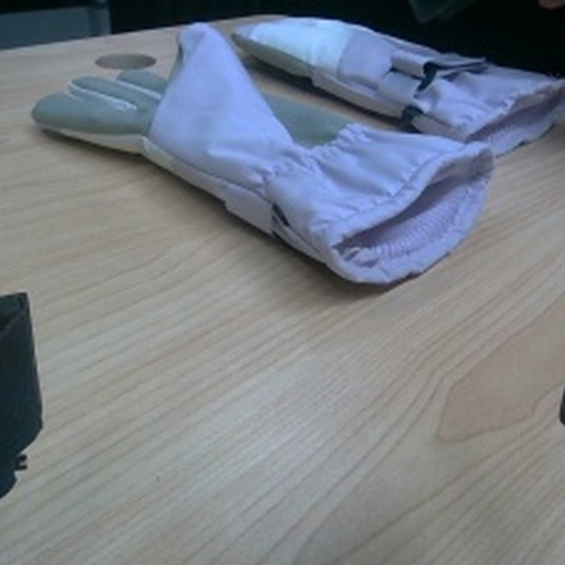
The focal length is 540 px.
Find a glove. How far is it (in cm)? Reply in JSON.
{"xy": [467, 100], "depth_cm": 31.7}
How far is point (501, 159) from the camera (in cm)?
32.1
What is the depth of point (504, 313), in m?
0.21
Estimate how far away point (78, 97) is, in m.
0.30
